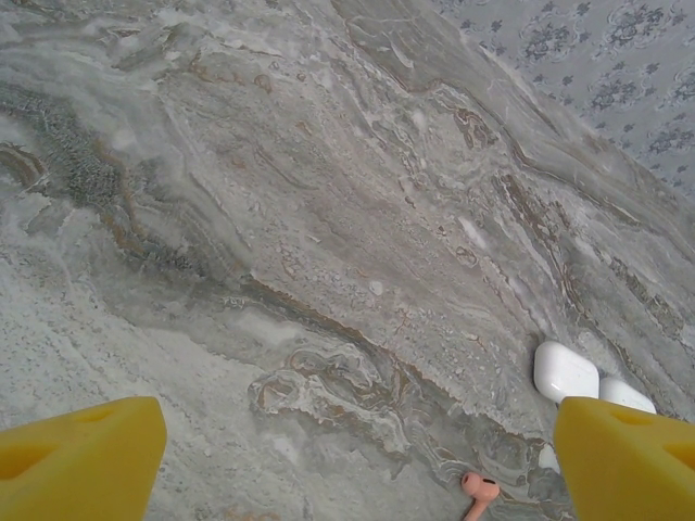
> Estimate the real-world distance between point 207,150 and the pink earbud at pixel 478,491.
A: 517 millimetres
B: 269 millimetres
B: 269 millimetres
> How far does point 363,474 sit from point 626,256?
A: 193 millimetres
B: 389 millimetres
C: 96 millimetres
B: 389 millimetres
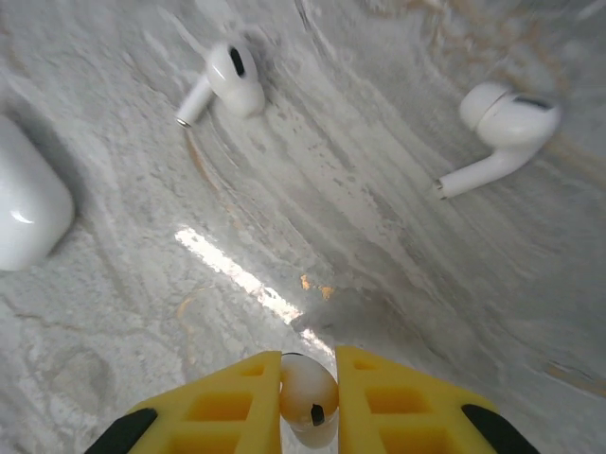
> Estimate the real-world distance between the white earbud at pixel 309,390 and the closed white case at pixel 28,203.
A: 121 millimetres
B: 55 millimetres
A: 121 millimetres
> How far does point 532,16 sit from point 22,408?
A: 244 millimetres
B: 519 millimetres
A: 244 millimetres
